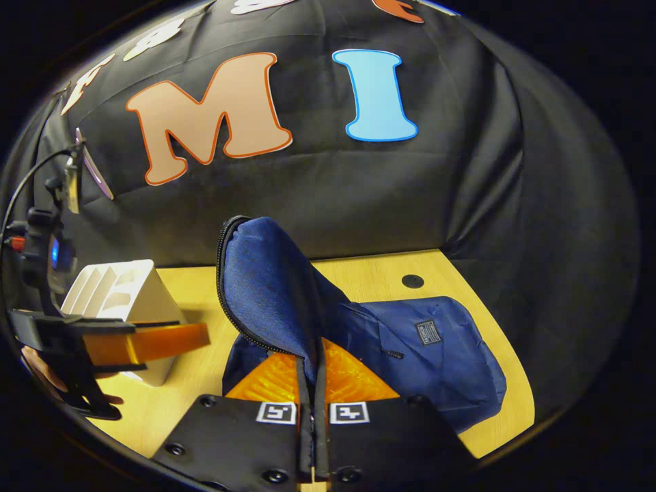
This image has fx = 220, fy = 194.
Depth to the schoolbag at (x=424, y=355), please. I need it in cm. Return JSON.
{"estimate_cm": 27}
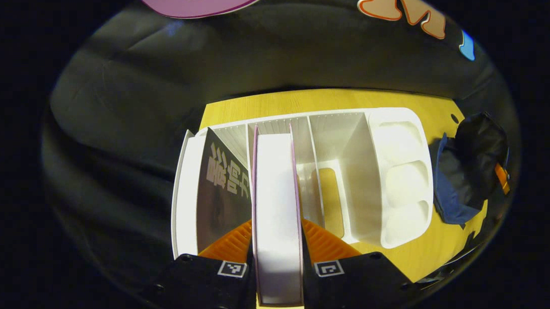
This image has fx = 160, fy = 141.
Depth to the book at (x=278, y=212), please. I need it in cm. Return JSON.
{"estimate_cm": 11}
